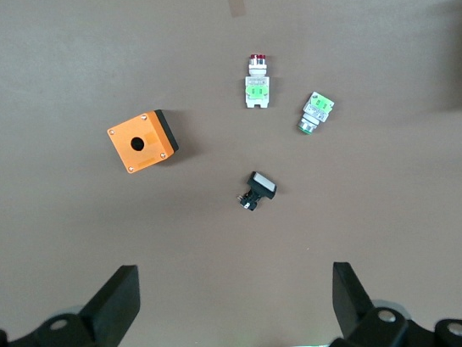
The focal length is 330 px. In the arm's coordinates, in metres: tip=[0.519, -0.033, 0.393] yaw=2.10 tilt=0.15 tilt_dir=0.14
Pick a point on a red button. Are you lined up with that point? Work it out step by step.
Red button: pixel (256, 86)
Spot straight below the gripper: (265, 129)
Offset right in the image: about -0.012 m
Offset up in the image: about 0.073 m
Image right, in the arm's axes = (cos(yaw), sin(yaw)) = (cos(2.10), sin(2.10)) = (-0.505, 0.863)
Image up, in the arm's axes = (-sin(yaw), cos(yaw)) = (-0.863, -0.505)
Move = offset right * image right + offset up * image up = -0.012 * (-0.505, 0.863) + 0.073 * (-0.863, -0.505) = (-0.057, -0.047) m
New position = tip + move = (0.519, -0.033) + (-0.057, -0.047) = (0.462, -0.080) m
Length of the move = sqrt((-0.057)^2 + (-0.047)^2) = 0.074 m
Lined up (within 0.02 m)? 0.074 >= 0.02, so no
